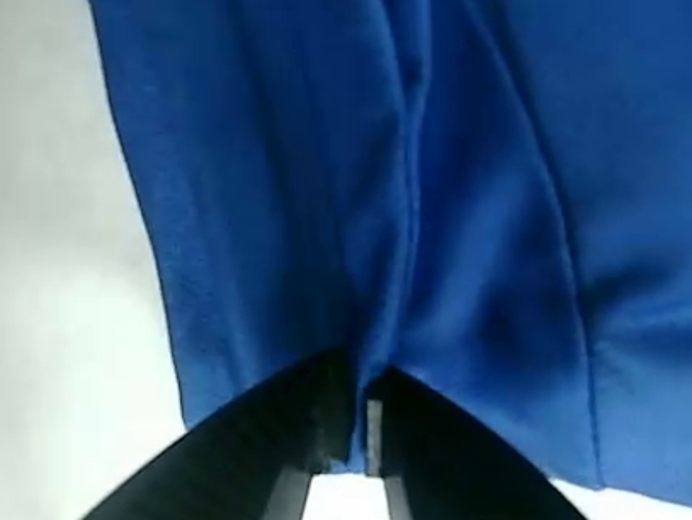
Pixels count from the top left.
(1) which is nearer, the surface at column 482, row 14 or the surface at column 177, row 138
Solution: surface at column 482, row 14
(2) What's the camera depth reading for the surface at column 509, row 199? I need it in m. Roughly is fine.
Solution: 0.11
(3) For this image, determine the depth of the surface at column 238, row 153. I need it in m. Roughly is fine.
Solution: 0.12
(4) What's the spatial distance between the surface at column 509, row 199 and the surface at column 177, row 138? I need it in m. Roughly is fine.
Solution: 0.05
